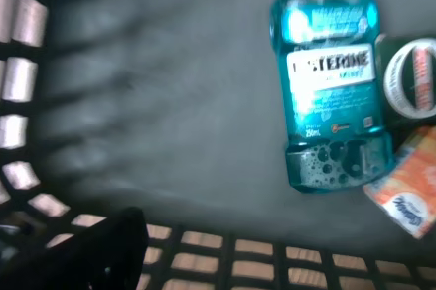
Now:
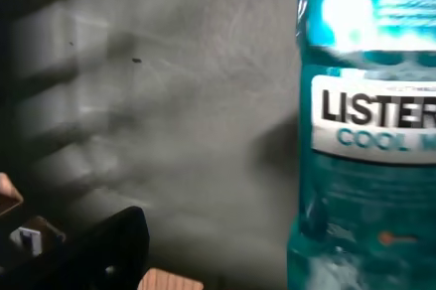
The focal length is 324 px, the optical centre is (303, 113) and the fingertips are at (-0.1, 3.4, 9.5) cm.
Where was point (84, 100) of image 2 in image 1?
[87, 114]
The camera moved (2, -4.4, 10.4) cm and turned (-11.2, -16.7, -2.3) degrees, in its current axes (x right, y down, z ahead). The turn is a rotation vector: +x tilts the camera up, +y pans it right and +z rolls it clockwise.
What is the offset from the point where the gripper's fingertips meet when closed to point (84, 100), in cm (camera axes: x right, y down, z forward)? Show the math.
In image 1: (87, 114)
Lens distortion: small
Corrected for the turn = (87, 114) rotated by (11.2, 16.7, 2.3) degrees = (203, 48)
Parallax in x = 203 − 84 = 119 px
Pixels from centre = 203 − 303 = -100 px
Depth = (focal length × move right − pixels from centre × move ahead) ÷ parallax = (324 × 2 − (-100) × 10.4) ÷ 119 = (648 − (-1040)) ÷ 119 = 1688 ÷ 119 = 14.2 cm
Right of the camera = (x − centre x) × depth ÷ focal length = (84 − 303) × 14.2 ÷ 324 = -9.6 cm
Down from the camera = (y − centre y) × depth ÷ focal length = (100 − 113) × 14.2 ÷ 324 = -0.6 cm
Offset = (right, down, depth) − fingertips = (-9.6, -0.6, 14.2) − (-0.1, 3.4, 9.5) = (-9.5, -4.0, 4.7) cm
Is that point where the fingertips would close? no
